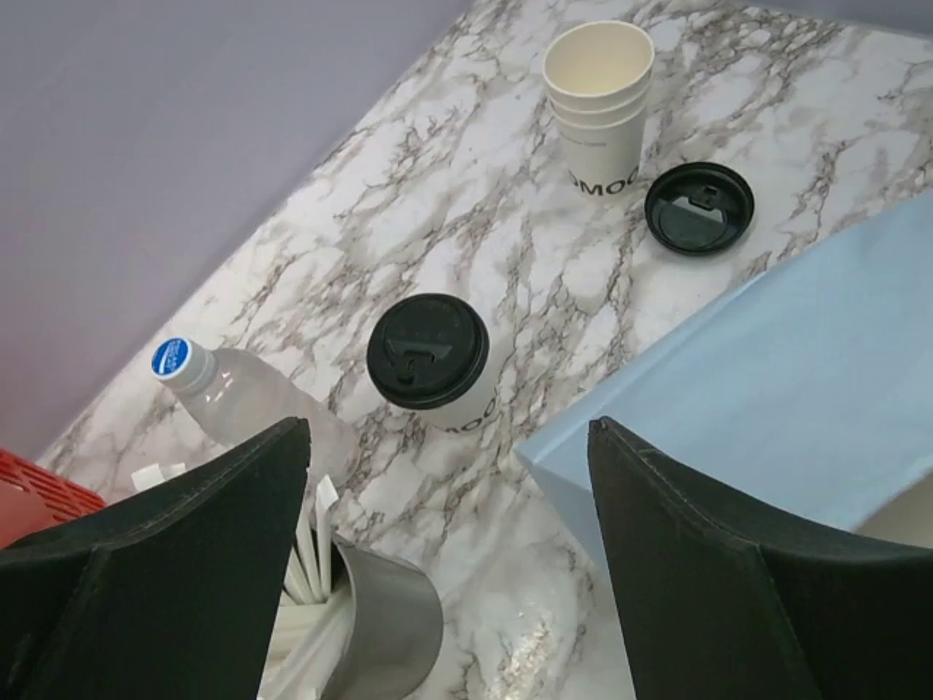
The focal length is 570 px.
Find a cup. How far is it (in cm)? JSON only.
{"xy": [598, 64], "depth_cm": 48.2}
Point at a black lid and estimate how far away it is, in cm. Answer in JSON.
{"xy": [701, 203], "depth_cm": 52.3}
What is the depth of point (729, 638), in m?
0.07
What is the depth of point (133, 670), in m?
0.07
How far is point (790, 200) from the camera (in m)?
0.52
